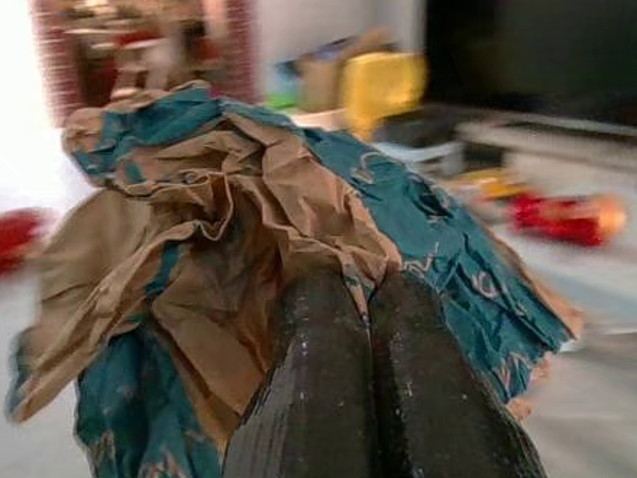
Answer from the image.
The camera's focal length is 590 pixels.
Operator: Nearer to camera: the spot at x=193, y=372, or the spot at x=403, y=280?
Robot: spot at x=403, y=280
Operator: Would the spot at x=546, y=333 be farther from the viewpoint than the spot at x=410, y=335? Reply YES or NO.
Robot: YES
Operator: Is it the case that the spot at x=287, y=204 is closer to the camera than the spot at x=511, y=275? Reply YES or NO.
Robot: YES
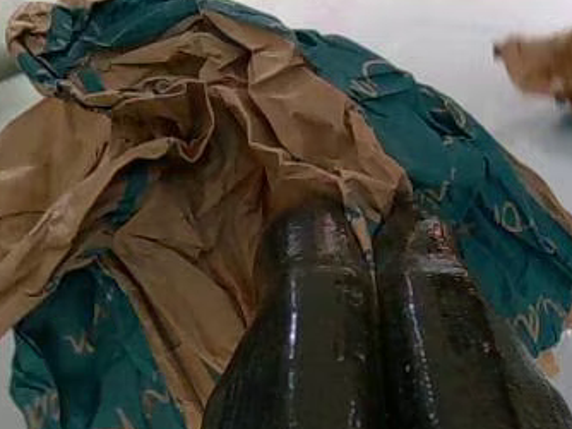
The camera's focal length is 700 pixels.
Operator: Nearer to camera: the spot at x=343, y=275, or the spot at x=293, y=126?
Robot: spot at x=343, y=275
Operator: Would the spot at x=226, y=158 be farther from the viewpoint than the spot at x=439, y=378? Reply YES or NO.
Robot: YES
